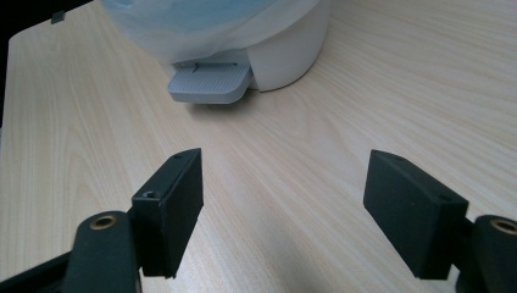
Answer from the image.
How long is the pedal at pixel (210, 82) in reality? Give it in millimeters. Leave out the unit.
69

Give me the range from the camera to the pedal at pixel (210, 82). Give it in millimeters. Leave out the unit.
211

